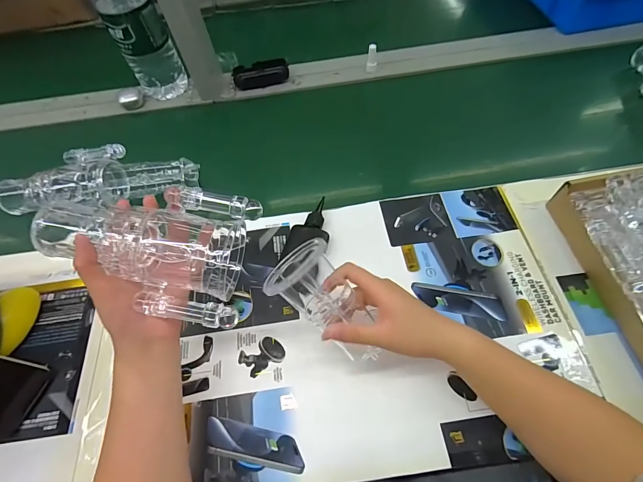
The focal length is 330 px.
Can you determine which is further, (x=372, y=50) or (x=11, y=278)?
(x=372, y=50)

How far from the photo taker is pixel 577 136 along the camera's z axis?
103.7 centimetres

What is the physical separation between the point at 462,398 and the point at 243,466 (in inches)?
9.77

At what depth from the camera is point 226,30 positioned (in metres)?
0.89

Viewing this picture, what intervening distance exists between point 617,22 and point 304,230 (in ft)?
2.63

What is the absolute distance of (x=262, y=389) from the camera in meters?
0.38

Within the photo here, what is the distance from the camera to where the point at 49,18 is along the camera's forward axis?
2.593 feet

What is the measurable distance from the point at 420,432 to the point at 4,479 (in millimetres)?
445

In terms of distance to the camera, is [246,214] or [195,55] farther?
[195,55]

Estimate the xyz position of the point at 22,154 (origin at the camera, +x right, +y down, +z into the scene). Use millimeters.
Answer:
(-745, -217, 814)

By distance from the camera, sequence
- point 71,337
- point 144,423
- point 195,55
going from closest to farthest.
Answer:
point 144,423, point 71,337, point 195,55

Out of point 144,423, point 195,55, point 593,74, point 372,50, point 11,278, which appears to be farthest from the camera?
point 593,74

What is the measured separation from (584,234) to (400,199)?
0.23 metres

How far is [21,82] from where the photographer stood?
1.02 metres

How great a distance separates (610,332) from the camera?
392 millimetres

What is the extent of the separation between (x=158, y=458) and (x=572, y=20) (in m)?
0.99

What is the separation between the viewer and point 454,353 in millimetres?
297

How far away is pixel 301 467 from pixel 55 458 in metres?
0.27

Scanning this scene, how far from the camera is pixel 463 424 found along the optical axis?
0.35 metres

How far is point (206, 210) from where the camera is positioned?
343mm

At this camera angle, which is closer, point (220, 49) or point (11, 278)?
point (11, 278)

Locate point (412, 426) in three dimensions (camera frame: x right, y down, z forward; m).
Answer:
(0.099, 0.202, 0.355)

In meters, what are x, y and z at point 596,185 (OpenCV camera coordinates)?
(0.363, -0.074, 0.430)
